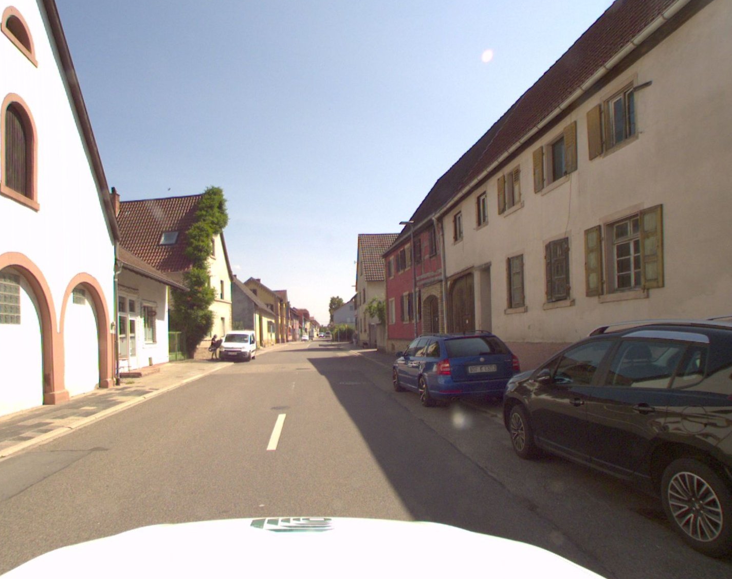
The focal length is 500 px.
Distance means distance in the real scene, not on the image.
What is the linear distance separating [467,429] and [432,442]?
3.65 ft

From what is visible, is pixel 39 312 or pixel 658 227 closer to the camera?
pixel 658 227

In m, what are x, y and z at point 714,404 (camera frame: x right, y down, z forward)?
(2.16, 0.74, 3.54)

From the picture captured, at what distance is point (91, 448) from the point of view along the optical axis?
6.18 metres

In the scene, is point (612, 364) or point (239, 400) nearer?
point (612, 364)

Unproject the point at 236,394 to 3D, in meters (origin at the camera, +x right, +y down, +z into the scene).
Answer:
(-3.27, 2.56, 11.81)

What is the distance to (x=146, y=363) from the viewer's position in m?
20.6

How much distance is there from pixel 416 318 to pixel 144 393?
14.3 meters

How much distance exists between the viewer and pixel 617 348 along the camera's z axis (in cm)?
467

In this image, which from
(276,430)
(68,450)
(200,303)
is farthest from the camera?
(200,303)

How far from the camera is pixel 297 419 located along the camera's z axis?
8.28 metres

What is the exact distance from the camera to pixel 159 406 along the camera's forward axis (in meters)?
10.1

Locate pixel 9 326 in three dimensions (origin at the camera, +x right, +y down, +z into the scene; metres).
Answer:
(-7.25, 0.71, 9.02)

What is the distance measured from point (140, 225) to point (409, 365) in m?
26.4

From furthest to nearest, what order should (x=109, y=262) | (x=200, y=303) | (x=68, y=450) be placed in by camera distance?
1. (x=200, y=303)
2. (x=109, y=262)
3. (x=68, y=450)

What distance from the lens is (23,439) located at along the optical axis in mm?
6691

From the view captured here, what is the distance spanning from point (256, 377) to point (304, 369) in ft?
9.92

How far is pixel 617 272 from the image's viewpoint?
10.8 m

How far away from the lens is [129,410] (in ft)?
31.6

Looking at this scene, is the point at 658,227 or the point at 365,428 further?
the point at 658,227

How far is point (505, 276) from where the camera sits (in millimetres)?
15430

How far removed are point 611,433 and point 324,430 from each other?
4098mm

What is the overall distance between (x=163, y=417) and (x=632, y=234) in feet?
30.8
